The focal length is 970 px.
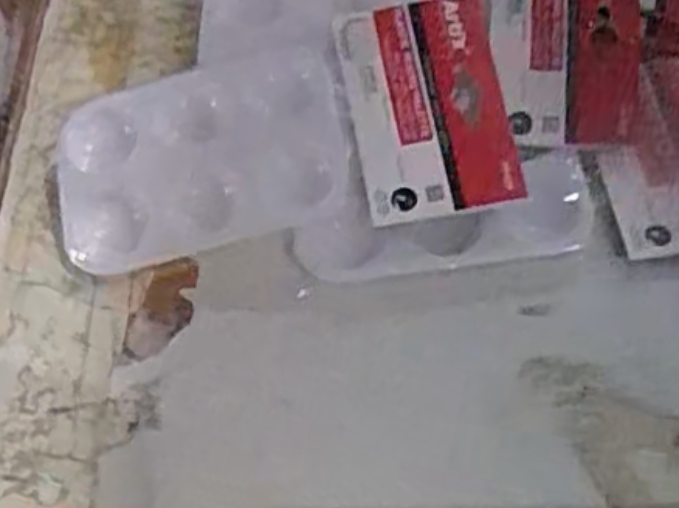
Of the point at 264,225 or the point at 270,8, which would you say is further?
the point at 270,8

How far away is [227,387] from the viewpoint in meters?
0.373

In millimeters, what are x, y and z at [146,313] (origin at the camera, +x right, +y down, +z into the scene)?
(-79, 25, 403)

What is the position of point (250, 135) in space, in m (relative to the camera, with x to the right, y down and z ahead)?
(-0.037, -0.049, 0.422)

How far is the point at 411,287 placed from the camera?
1.278 ft

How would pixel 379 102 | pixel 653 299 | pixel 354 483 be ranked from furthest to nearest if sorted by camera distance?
pixel 379 102 → pixel 653 299 → pixel 354 483

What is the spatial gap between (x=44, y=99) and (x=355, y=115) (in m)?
0.162

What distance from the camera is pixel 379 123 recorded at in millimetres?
413

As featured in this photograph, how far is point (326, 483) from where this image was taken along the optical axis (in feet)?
1.125

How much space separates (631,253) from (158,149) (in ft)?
0.664

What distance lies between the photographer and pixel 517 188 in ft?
1.300

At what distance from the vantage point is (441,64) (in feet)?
1.401

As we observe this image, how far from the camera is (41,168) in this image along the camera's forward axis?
0.468 metres

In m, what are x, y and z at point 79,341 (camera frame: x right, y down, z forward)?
(-0.105, 0.036, 0.396)

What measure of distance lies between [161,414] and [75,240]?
0.325 feet

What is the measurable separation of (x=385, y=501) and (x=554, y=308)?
10.5cm

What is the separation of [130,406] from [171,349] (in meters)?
0.029

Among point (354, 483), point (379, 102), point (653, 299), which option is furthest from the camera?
point (379, 102)

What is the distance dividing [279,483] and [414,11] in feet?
0.703

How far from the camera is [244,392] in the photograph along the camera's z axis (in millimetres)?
371

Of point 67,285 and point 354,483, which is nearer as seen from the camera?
point 354,483

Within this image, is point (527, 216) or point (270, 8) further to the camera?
point (270, 8)

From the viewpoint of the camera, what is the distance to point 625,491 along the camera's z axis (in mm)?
331
